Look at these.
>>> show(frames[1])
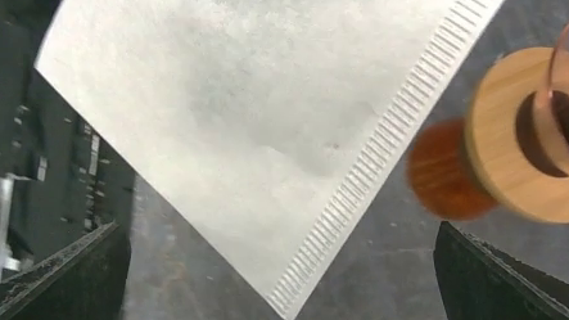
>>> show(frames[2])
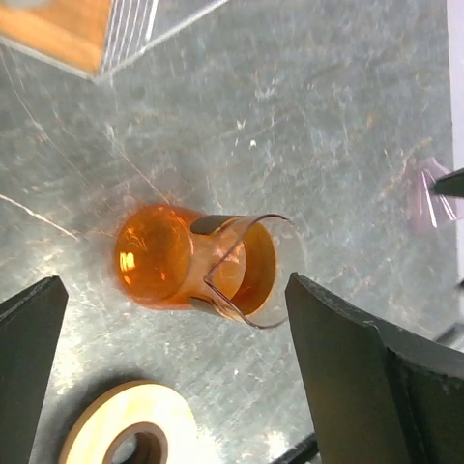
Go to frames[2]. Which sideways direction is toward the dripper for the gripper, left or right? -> Left.
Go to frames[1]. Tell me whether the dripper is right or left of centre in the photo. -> Right.
